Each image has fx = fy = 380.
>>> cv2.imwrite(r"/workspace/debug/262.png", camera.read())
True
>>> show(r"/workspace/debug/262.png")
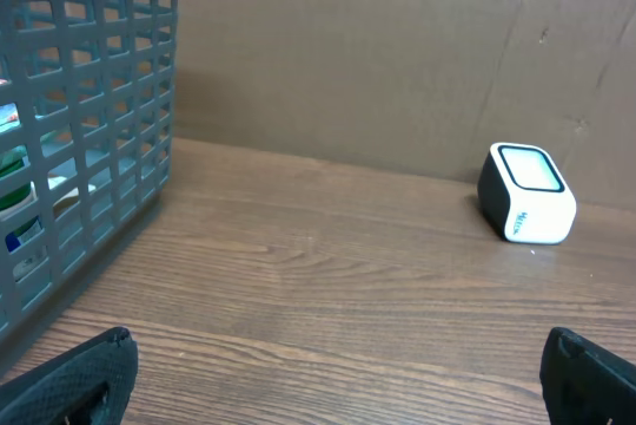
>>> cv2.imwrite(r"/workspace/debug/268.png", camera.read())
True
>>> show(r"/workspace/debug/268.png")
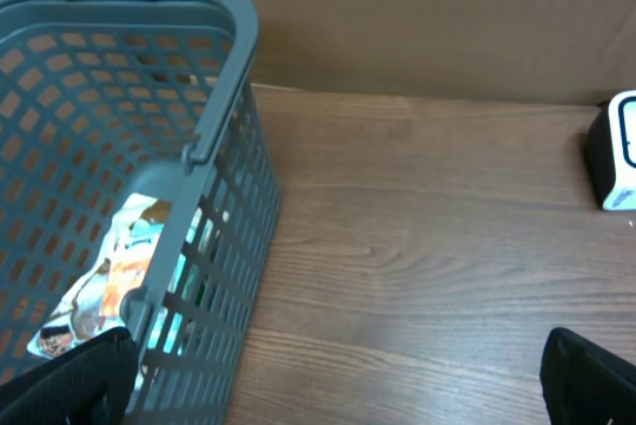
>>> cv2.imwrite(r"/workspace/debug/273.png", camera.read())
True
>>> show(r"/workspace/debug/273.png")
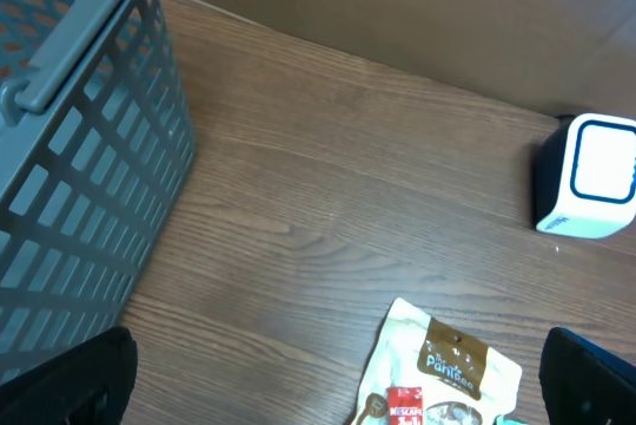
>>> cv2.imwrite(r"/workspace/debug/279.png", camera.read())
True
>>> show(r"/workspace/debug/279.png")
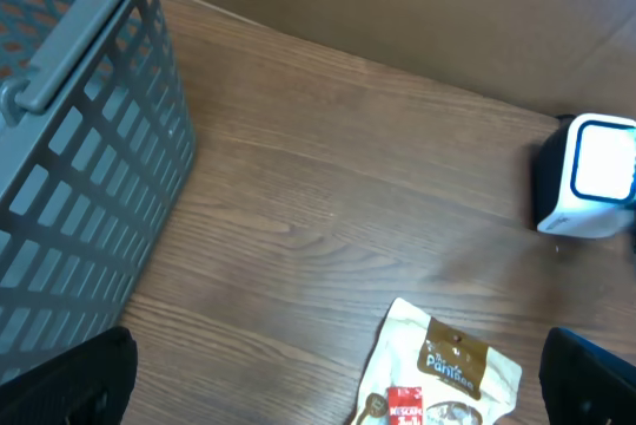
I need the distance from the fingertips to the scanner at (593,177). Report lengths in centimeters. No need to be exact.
Roughly 42 cm
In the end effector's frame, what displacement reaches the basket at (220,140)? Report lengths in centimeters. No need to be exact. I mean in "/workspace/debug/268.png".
Left 7 cm; up 0 cm; forward 18 cm
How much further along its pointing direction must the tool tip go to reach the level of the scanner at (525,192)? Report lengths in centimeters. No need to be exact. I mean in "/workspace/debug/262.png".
Roughly 36 cm
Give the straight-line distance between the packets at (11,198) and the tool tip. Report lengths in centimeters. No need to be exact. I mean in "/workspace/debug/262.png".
Roughly 22 cm
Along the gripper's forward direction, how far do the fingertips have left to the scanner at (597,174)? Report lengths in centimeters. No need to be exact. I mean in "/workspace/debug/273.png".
Roughly 31 cm
